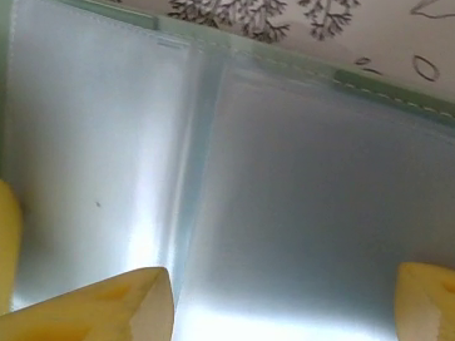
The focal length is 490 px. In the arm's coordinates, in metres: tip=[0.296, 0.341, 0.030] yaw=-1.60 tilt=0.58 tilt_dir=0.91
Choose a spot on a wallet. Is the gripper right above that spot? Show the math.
Wallet: at (270, 173)
Going straight down, the gripper lands at: (311, 261)
Error right in the image ≈ -0.009 m
Error up in the image ≈ 0.019 m
Image right, in the arm's axes = (cos(yaw), sin(yaw)) = (cos(-1.60), sin(-1.60)) = (-0.029, -1.000)
Image up, in the arm's axes = (-sin(yaw), cos(yaw)) = (1.000, -0.029)
Move = error right · image right + error up · image up = -0.009 · (-0.029, -1.000) + 0.019 · (1.000, -0.029) = (0.019, 0.008) m
Target = tip + move = (0.296, 0.341) + (0.019, 0.008) = (0.315, 0.349) m
Length of the move = √(0.019² + 0.008²) = 0.021 m
Lined up (within 0.02 m)? 0.021 ≥ 0.02, so no
